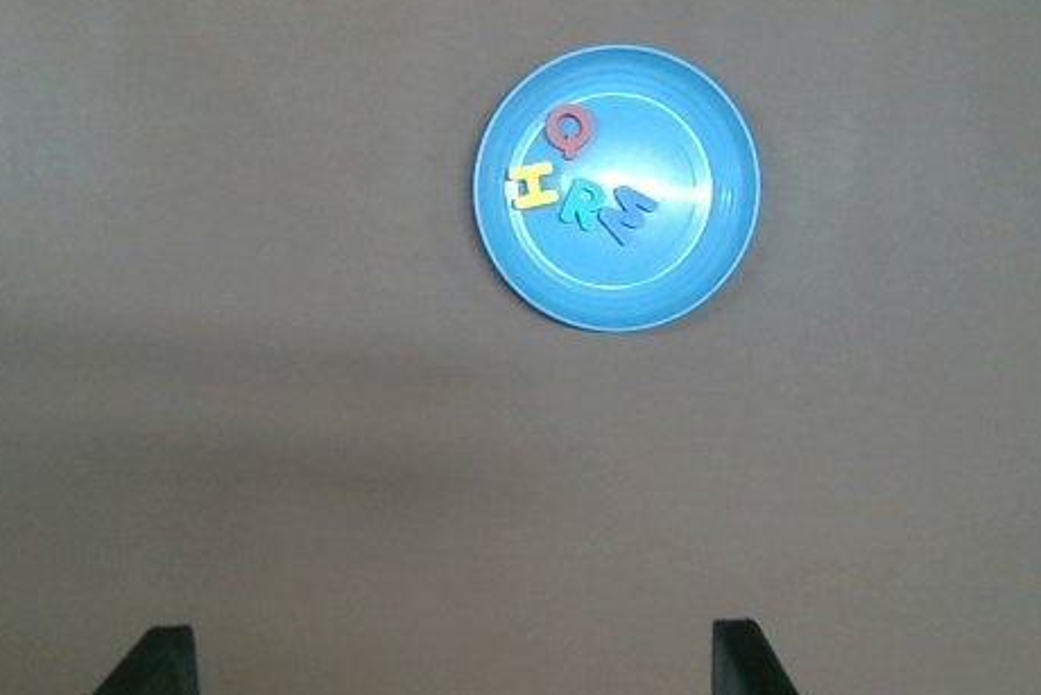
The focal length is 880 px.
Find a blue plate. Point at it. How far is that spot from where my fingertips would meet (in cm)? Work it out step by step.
Where the fingertips would meet: at (456, 632), depth ≈ 16.4 cm
Blue plate: at (616, 173), depth ≈ 62.2 cm
Ahead = object depth - fingertip depth = 62.2 - 16.4 = 45.8 cm
Right of the fingertips ≈ 8.3 cm
Down from the fingertips ≈ -15.9 cm
Straight-line distance = √(ahead² + right² + down²) = √(45.8² + 8.3² + (-15.9)²) = 49.2 cm
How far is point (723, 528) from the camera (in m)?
0.643
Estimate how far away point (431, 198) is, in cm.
63.2
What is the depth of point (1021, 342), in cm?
62.9
